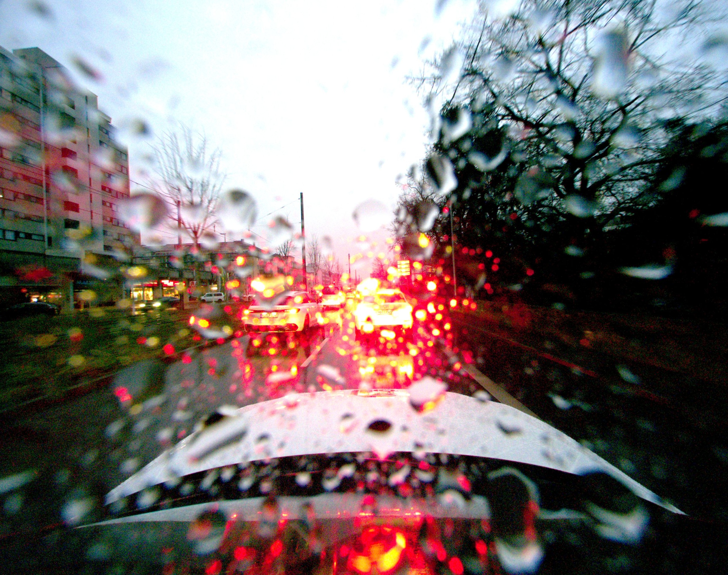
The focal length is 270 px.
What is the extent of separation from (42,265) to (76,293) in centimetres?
1415

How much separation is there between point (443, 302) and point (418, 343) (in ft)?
34.0

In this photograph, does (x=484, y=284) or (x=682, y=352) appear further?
(x=484, y=284)

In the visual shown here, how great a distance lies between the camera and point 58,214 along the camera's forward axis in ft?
140

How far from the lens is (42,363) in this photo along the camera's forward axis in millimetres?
5625

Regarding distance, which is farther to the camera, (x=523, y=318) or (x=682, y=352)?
(x=523, y=318)

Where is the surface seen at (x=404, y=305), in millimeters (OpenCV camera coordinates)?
(1021, 575, 7983)

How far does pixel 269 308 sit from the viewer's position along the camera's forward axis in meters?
7.83

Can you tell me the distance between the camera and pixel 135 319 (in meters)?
16.0

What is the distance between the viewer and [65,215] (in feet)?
140

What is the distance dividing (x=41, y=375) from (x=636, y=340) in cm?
1040

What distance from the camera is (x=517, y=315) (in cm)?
862

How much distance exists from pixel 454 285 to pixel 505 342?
1311cm

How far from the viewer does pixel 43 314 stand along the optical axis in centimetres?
2567

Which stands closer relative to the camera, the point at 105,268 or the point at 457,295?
the point at 457,295

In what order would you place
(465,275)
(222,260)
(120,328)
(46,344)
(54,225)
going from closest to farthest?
1. (46,344)
2. (120,328)
3. (465,275)
4. (222,260)
5. (54,225)

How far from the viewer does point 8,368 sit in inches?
215

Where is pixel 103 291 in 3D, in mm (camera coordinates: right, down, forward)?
(-43148, 812, 44285)

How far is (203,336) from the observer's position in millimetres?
8422

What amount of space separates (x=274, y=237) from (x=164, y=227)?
9.90 metres

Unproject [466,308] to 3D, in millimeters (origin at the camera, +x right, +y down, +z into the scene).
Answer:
(4727, 1077, 13223)

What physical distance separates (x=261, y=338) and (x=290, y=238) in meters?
12.5

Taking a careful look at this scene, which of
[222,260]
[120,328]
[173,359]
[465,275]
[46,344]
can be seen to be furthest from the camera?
[222,260]
